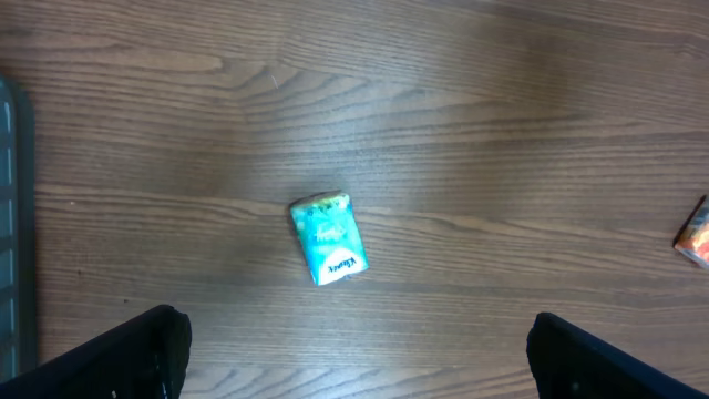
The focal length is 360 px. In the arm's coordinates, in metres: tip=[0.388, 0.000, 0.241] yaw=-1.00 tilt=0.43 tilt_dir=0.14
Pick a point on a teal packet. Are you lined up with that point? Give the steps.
Teal packet: pixel (324, 216)
Where the gripper would land: (307, 221)
Error right in the image: about 0.014 m
Error up in the image: about 0.005 m
Image right, in the arm's axes = (cos(yaw), sin(yaw)) = (cos(-1.00), sin(-1.00)) = (0.540, -0.841)
Image up, in the arm's axes = (-sin(yaw), cos(yaw)) = (0.841, 0.540)
Move = error right * image right + error up * image up = 0.014 * (0.540, -0.841) + 0.005 * (0.841, 0.540) = (0.012, -0.009) m
Target = tip + move = (0.388, 0.000) + (0.012, -0.009) = (0.400, -0.009) m
Length of the move = sqrt(0.012^2 + (-0.009)^2) = 0.015 m
Lined up (within 0.02 m)? 0.015 < 0.02, so yes
